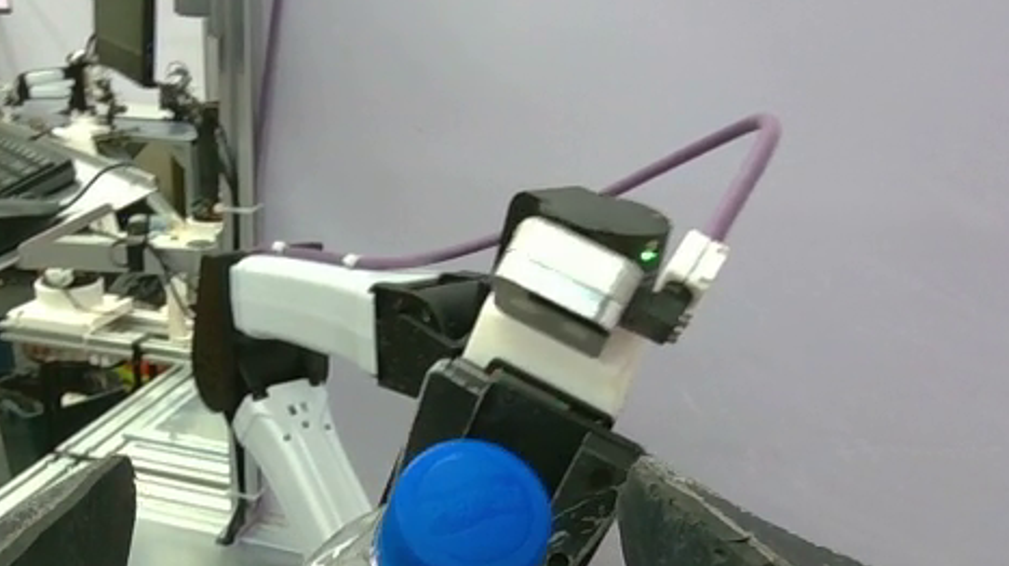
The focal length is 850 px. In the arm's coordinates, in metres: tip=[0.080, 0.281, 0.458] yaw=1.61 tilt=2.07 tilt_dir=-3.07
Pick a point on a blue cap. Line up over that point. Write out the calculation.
Blue cap: at (465, 523)
Spot straight below the gripper: (372, 534)
Gap right in the image ≈ 0.017 m
Gap up in the image ≈ -0.002 m
Image right, in the arm's axes = (cos(yaw), sin(yaw)) = (cos(1.61), sin(1.61)) = (-0.039, 0.999)
Image up, in the arm's axes = (-sin(yaw), cos(yaw)) = (-0.999, -0.039)
Move = gap right × image right + gap up × image up = 0.017 × (-0.039, 0.999) + (-0.002) × (-0.999, -0.039) = (0.001, 0.017) m
Goal = tip + move = (0.080, 0.281) + (0.001, 0.017) = (0.081, 0.298) m
Length of the move = √(0.001² + 0.017²) = 0.017 m
Lined up already (within 0.02 m)? 0.017 < 0.02, so yes
